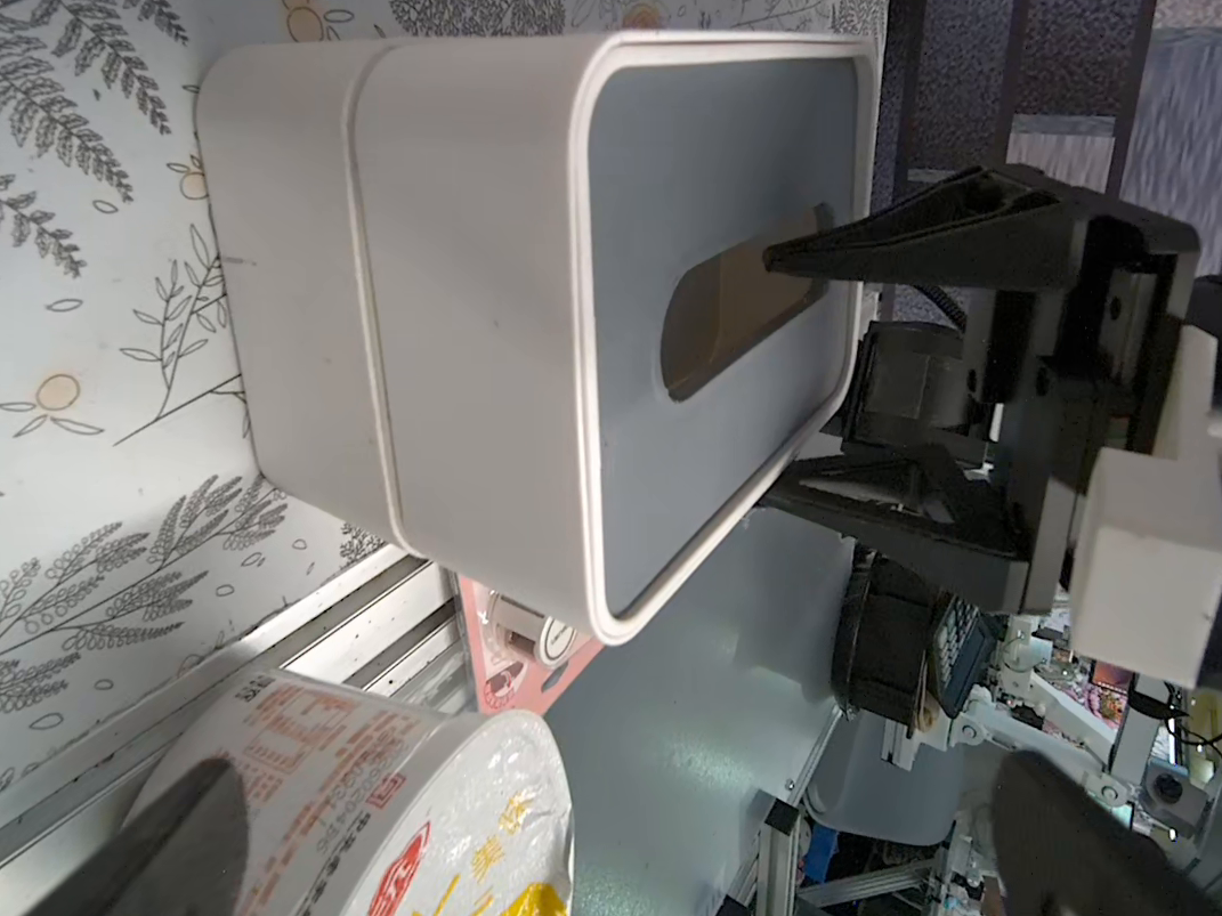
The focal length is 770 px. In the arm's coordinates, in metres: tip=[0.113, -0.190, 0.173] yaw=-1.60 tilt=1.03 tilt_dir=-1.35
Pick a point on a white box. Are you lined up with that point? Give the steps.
White box: pixel (472, 202)
Going straight down, the gripper lands at: (28, 493)
Offset right in the picture ~ 0.045 m
Offset up in the picture ~ 0.062 m
Picture right, in the arm's axes = (cos(yaw), sin(yaw)) = (cos(-1.60), sin(-1.60)) = (-0.029, -1.000)
Picture up, in the arm's axes = (-sin(yaw), cos(yaw)) = (1.000, -0.029)
Move = offset right * picture right + offset up * picture up = 0.045 * (-0.029, -1.000) + 0.062 * (1.000, -0.029) = (0.061, -0.047) m
New position = tip + move = (0.113, -0.190) + (0.061, -0.047) = (0.174, -0.237) m
Length of the move = sqrt(0.061**2 + (-0.047)**2) = 0.077 m
Lined up (within 0.02 m)? 0.077 >= 0.02, so no
